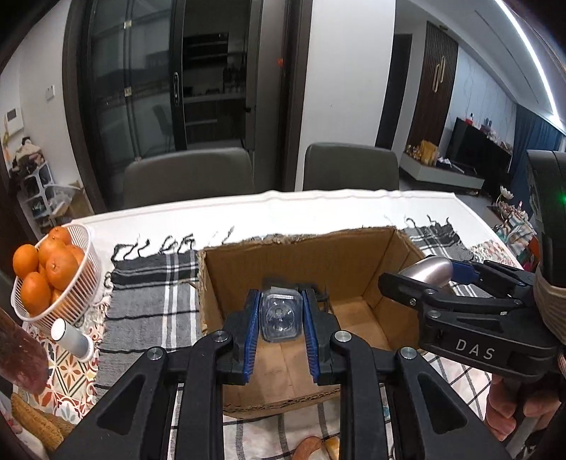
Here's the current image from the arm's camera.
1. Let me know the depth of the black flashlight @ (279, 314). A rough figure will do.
102mm
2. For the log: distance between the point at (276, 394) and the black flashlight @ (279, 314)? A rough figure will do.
190mm
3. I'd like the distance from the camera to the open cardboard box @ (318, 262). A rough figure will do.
246mm
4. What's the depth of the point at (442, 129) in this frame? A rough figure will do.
2191mm
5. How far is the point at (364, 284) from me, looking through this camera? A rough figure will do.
309mm
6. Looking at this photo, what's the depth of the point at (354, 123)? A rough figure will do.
1307mm
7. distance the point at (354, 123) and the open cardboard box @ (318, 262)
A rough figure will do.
1382mm
